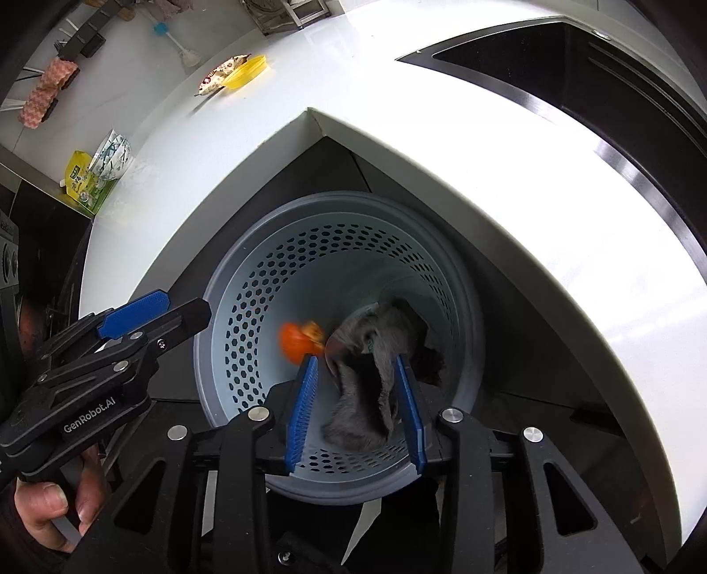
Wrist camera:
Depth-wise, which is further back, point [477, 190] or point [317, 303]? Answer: point [317, 303]
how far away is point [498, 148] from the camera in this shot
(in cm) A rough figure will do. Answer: 12 cm
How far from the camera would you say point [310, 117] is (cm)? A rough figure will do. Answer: 19 cm
